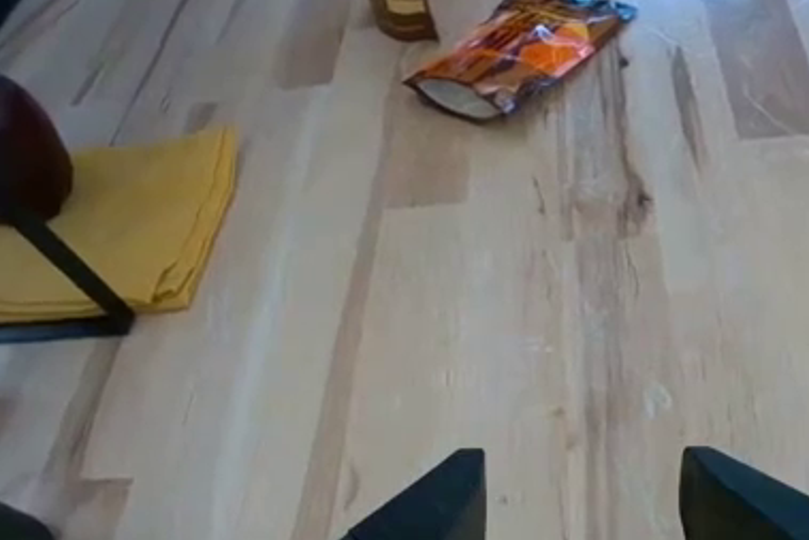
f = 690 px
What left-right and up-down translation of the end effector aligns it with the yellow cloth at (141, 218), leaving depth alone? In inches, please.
Left 7.9 inches, then up 0.3 inches.

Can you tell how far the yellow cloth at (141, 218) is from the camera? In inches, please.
About 14.0 inches.

